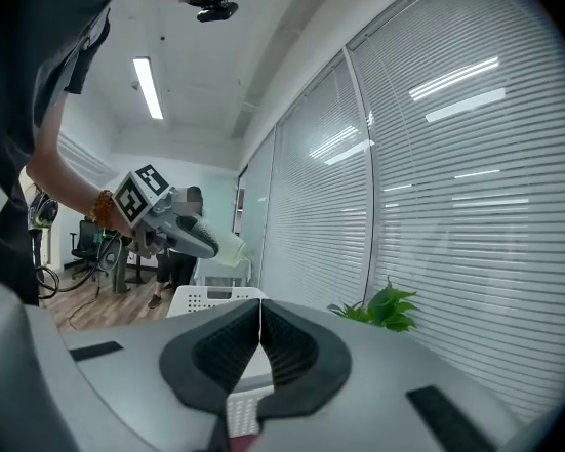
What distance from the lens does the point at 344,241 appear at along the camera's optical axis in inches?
28.07

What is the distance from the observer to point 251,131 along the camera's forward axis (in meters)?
2.695

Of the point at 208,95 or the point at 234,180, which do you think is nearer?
the point at 208,95

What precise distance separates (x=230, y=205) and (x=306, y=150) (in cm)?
263.1

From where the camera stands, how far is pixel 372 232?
1.885 ft

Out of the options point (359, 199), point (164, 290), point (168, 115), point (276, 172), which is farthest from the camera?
point (168, 115)

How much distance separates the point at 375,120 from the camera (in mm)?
584

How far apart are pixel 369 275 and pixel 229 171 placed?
3.543m

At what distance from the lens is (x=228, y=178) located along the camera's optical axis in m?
3.351

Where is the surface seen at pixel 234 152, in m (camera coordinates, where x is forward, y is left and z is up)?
(3.446, 1.151, 1.820)

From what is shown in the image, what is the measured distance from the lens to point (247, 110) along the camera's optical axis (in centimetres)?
267.2

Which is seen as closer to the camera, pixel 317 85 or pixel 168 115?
pixel 317 85

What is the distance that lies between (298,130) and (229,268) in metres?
1.618

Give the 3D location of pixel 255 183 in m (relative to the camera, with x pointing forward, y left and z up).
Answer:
(2.106, 0.369, 0.594)

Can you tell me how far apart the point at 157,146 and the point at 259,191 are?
2.951 m

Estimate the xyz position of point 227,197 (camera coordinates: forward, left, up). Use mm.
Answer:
(3317, 1246, 656)

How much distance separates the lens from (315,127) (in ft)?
3.287

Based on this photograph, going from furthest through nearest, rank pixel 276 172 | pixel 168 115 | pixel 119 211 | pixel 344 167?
1. pixel 168 115
2. pixel 276 172
3. pixel 344 167
4. pixel 119 211

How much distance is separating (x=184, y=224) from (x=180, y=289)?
0.813 feet

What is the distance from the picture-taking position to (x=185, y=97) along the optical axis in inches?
80.58

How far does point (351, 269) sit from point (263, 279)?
1016 mm

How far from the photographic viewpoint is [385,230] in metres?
0.545
